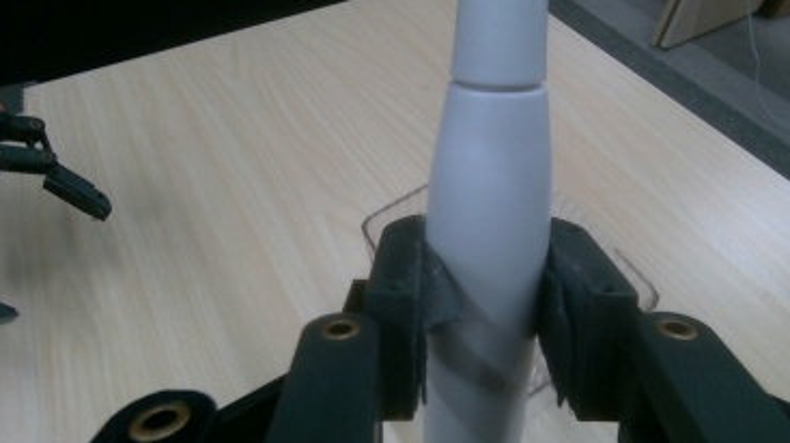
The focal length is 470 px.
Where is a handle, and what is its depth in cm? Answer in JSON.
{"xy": [487, 194], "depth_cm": 8.1}
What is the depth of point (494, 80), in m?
0.076
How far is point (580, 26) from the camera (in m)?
1.634
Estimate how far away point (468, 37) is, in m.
0.077
